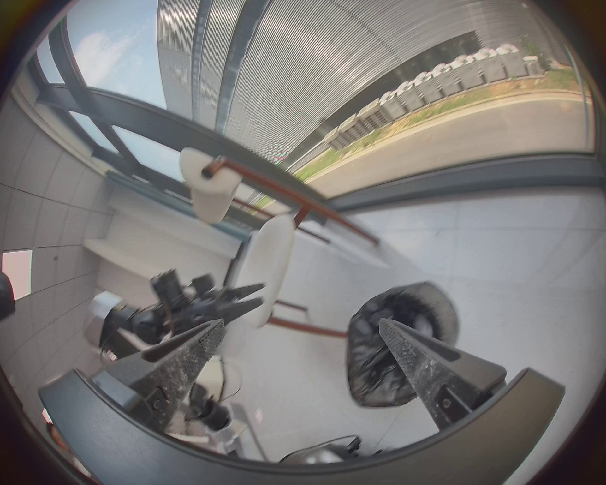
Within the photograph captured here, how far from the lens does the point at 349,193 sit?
3.032 feet

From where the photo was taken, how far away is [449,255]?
42.0cm

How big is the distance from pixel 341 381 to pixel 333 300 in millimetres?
375

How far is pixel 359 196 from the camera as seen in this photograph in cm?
84.1

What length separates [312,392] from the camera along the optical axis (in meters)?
0.603

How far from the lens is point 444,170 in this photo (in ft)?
1.518

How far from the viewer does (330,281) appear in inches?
33.90

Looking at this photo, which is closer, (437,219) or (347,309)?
(437,219)

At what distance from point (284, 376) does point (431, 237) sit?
3.388 ft

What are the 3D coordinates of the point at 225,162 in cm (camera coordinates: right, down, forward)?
(-22.2, -23.5, 42.9)

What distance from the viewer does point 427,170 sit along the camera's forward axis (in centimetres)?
51.9

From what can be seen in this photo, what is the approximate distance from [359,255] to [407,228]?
0.257 m

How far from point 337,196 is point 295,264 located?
578mm

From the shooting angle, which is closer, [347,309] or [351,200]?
[347,309]

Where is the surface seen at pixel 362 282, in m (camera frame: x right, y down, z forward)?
(0.271, 0.174, 0.685)

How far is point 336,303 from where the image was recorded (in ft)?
2.495

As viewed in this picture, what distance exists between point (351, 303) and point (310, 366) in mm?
386

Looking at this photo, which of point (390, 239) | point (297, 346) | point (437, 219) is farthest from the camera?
point (297, 346)

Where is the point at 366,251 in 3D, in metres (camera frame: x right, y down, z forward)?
(0.305, 0.038, 0.736)

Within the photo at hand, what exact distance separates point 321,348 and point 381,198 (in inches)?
30.13

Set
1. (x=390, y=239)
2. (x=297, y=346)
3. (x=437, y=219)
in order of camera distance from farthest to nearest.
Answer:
(x=297, y=346)
(x=390, y=239)
(x=437, y=219)

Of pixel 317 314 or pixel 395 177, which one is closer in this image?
pixel 395 177

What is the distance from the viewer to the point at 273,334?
1.084 meters
